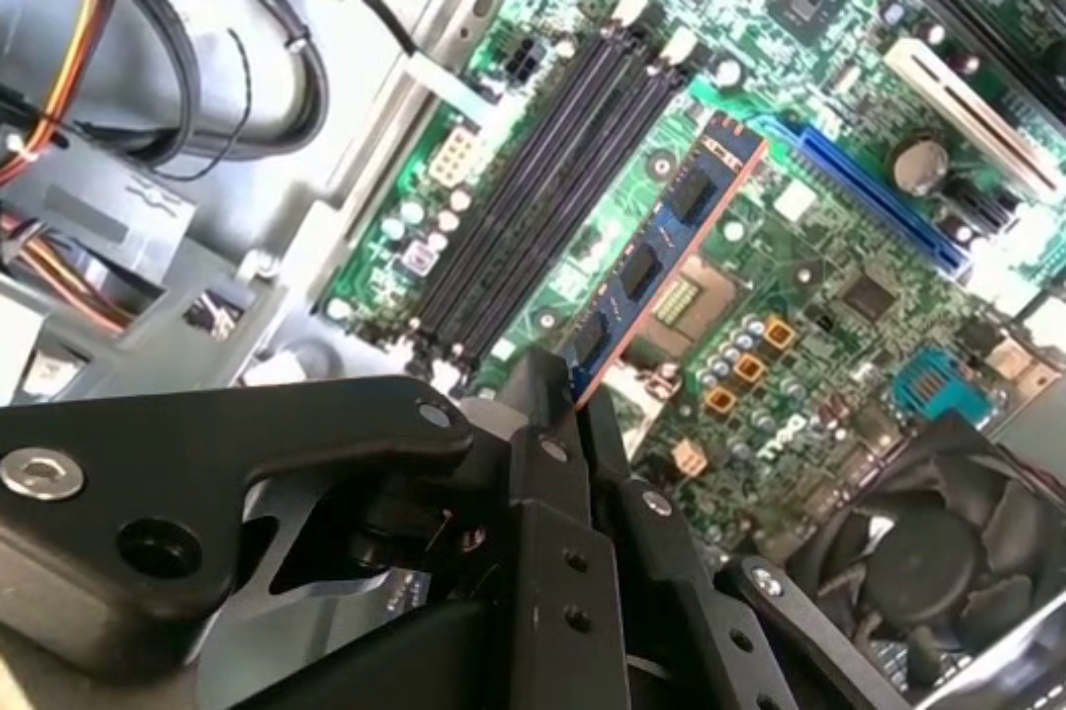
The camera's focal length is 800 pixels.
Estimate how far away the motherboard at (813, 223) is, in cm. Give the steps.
Real size ≈ 25.1 cm
Edges: (490, 28), (1054, 368)
Size in pixels = √((1054 − 490)² + (368 − 28)²) = 659 px
Depth = focal length × real size ÷ size in pixels = 800 × 25.1 ÷ 659 = 30.5 cm
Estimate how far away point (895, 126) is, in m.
0.30
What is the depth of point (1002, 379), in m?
0.32
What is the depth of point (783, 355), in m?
0.34
